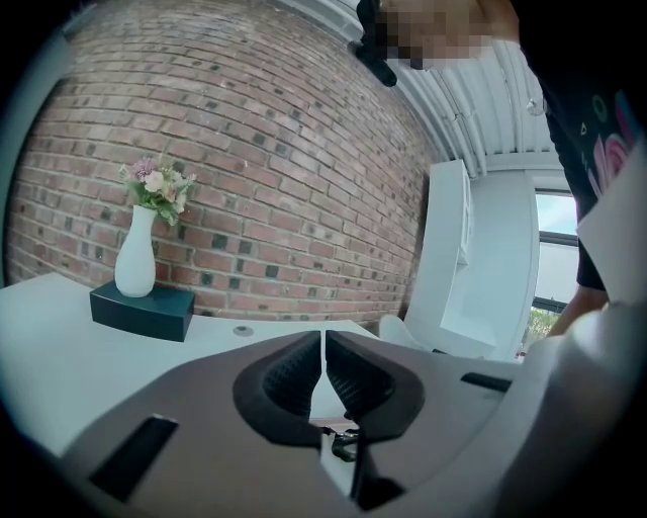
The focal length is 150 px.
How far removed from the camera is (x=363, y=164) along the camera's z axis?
695 millimetres

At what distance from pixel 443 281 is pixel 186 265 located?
50.90 inches

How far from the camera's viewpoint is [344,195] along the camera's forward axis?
0.651m

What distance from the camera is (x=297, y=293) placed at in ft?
1.910

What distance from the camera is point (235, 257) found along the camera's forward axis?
443 mm

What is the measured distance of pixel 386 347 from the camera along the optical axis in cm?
7.2

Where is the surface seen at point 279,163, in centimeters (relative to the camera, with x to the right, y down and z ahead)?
(-15.6, -32.9, 47.7)

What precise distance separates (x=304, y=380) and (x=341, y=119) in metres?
0.902

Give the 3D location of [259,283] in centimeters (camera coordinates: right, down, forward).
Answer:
(-22.1, 9.1, 49.5)

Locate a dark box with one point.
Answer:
(141, 310)

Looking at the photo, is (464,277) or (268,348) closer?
(268,348)

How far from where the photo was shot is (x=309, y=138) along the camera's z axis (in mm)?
522

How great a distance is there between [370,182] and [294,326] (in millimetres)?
761

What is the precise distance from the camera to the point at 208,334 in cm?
32.2

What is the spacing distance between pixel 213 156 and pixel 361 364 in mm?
588

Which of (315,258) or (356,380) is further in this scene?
(315,258)

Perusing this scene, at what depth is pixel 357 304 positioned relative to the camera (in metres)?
0.784

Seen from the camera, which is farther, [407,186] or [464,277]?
[464,277]
